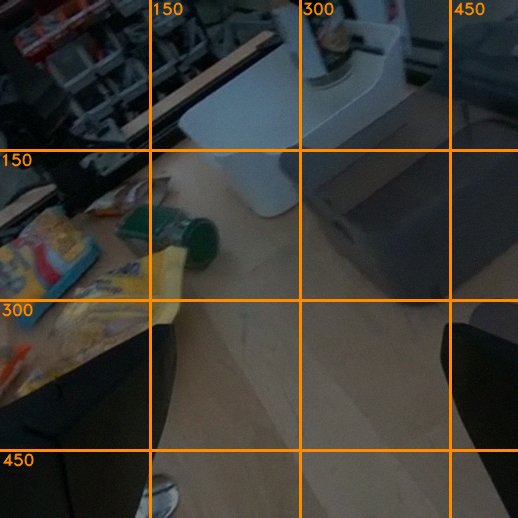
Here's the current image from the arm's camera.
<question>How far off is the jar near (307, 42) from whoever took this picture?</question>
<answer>42.4 centimeters</answer>
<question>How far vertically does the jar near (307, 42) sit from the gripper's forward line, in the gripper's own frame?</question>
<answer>9.6 centimeters up</answer>
